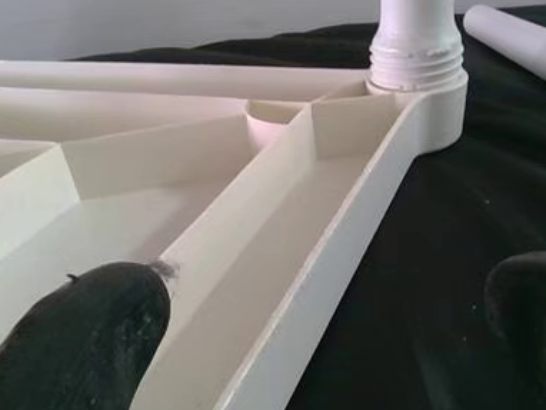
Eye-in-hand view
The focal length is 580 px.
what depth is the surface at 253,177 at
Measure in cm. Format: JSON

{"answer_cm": 23.8}

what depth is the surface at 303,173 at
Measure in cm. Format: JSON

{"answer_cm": 27.9}

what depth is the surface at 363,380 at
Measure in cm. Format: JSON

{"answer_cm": 17.8}

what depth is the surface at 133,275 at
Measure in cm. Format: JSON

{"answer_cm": 9.3}

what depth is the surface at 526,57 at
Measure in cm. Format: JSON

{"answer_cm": 38.0}

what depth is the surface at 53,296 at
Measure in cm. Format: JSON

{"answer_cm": 8.3}

